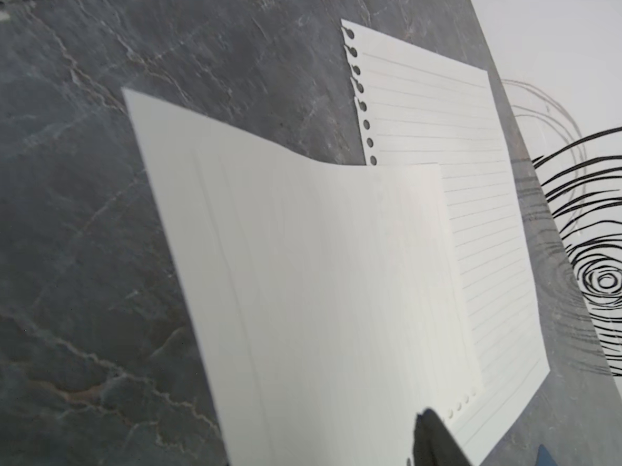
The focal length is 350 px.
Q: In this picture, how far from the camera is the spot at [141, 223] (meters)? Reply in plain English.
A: That's 0.122 m.
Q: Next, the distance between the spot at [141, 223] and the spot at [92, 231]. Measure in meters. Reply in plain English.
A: They're about 0.013 m apart.
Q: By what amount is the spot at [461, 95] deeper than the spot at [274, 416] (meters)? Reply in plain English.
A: The spot at [461, 95] sits 0.121 m further back.
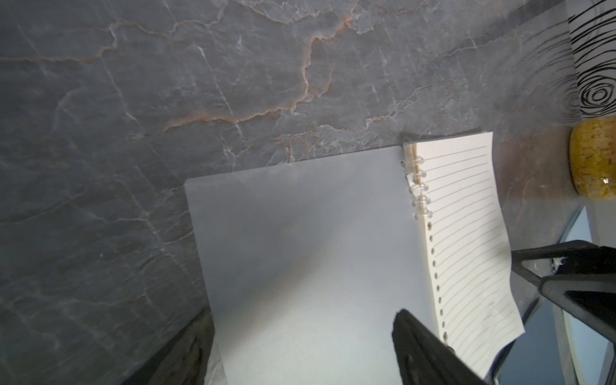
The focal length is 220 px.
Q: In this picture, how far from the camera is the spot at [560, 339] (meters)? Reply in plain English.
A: That's 0.307 m.
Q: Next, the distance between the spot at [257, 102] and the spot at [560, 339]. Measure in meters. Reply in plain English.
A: They're about 0.497 m apart.
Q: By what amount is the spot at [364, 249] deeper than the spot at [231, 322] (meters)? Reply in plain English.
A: The spot at [364, 249] sits 0.042 m further back.
